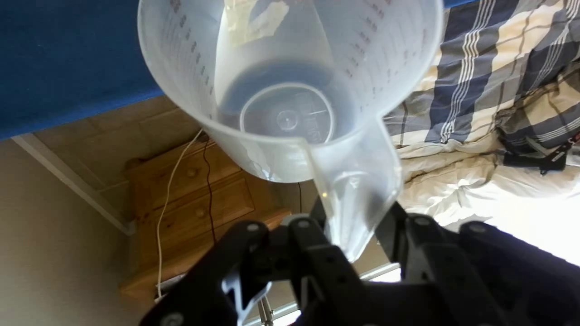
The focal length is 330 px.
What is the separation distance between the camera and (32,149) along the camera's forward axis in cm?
137.4

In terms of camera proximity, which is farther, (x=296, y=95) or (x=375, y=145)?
(x=296, y=95)

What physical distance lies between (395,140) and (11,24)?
0.967 meters

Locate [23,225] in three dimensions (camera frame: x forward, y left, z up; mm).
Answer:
(1201, 971, -217)

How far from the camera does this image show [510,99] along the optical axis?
1.136 metres

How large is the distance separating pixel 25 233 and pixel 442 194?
1.542 metres

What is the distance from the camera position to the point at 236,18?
0.216m

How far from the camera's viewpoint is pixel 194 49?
0.627 ft

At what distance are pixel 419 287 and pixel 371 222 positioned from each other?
50 mm

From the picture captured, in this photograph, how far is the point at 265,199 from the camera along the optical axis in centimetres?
137.5

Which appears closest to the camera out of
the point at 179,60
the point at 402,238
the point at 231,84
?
the point at 402,238

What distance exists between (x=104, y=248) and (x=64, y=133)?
0.579 m

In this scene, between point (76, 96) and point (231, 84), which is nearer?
point (231, 84)

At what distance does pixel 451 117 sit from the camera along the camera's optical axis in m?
1.076

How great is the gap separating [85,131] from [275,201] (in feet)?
2.976

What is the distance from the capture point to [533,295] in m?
0.104

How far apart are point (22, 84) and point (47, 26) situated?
0.071 m

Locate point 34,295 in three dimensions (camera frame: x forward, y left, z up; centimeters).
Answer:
(112.7, 87.6, -44.1)

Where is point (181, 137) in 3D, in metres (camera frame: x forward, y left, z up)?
(1.672, 0.558, 0.143)

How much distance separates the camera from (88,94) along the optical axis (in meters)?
0.364

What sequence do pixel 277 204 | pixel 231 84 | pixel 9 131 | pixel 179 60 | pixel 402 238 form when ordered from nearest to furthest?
1. pixel 402 238
2. pixel 179 60
3. pixel 231 84
4. pixel 9 131
5. pixel 277 204

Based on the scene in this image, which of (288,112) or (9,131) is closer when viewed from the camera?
(288,112)

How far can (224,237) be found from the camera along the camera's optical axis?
11.4cm
